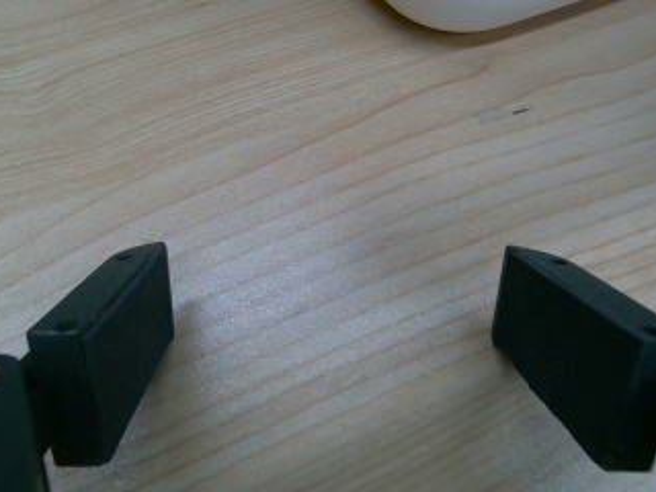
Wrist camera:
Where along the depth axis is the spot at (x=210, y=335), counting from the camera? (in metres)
Its depth is about 0.10 metres.
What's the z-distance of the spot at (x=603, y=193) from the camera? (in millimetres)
130 millimetres.
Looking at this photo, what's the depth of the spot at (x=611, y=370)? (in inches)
It's roughly 3 inches from the lens.
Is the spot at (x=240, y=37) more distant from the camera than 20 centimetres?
no
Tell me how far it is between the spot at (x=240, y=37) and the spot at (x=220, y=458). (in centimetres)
That's roughly 13 centimetres.
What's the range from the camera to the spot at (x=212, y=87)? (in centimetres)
It's 14 centimetres away.
